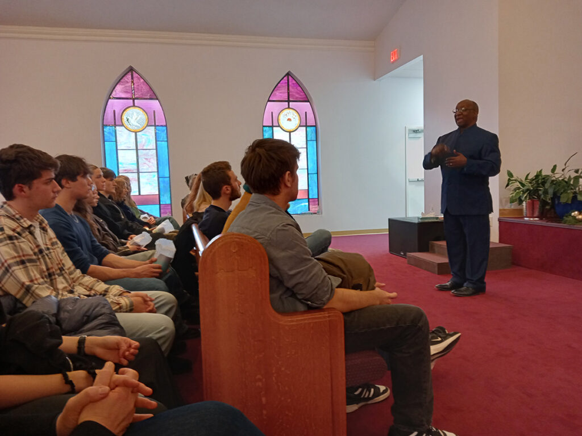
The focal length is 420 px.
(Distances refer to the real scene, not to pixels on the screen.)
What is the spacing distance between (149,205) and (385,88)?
16.4ft

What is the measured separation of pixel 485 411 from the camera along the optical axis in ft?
5.81

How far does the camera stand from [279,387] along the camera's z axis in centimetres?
131

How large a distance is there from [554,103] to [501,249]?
199 centimetres

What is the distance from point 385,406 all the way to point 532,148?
4.45 metres

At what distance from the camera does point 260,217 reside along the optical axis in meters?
1.34

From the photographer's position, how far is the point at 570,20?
504 centimetres

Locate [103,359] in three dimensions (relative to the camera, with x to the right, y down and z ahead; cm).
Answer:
(-58, 44, 131)

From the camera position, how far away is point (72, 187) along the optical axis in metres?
2.25

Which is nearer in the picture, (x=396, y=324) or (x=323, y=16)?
(x=396, y=324)

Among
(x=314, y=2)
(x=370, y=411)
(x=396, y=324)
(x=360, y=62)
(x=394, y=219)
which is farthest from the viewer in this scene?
(x=360, y=62)

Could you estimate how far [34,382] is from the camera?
1.06 metres

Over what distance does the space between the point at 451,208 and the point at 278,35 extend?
5.49 metres

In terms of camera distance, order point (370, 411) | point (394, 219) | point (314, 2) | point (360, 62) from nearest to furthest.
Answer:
point (370, 411) → point (394, 219) → point (314, 2) → point (360, 62)

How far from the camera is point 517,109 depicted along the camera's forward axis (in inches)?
198

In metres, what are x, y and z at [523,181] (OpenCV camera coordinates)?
(2.76, -0.43, 5.02)

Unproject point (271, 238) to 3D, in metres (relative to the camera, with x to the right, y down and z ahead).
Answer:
(-0.06, 0.06, 1.29)

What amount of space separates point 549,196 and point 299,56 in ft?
16.7

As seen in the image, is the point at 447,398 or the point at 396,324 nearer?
the point at 396,324

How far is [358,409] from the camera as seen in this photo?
5.95ft

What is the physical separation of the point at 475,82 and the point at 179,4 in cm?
458

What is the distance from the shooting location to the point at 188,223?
2863 millimetres

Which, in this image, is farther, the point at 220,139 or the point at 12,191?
the point at 220,139
